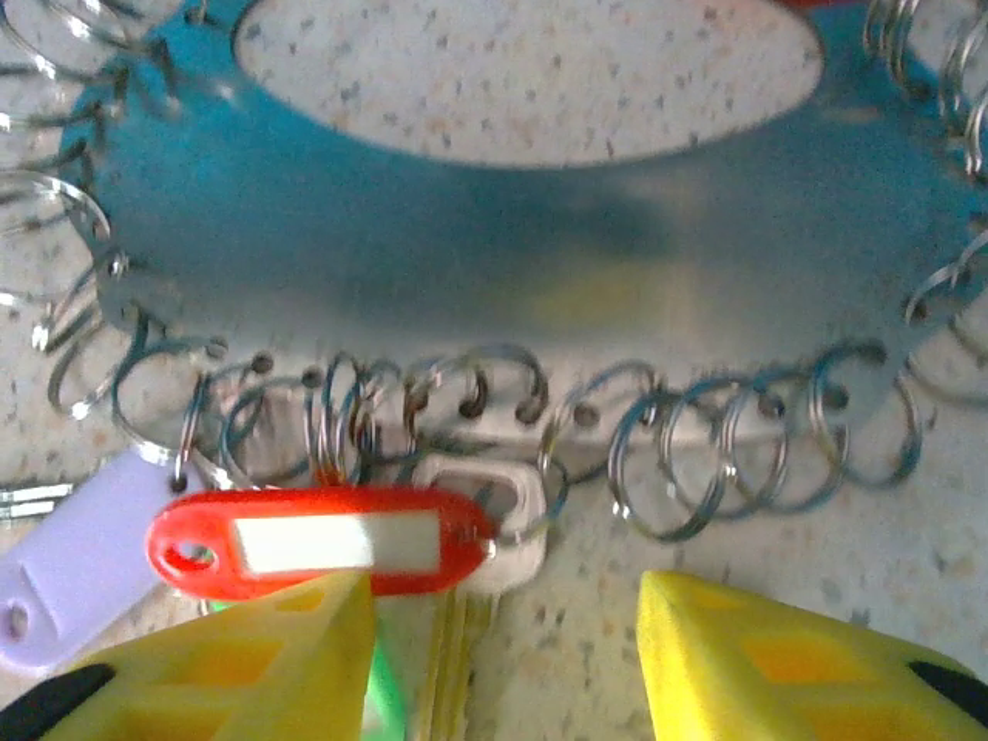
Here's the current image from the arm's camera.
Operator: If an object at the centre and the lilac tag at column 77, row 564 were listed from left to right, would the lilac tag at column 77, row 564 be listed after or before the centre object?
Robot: before
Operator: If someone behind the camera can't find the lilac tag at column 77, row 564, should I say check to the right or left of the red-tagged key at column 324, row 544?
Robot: left
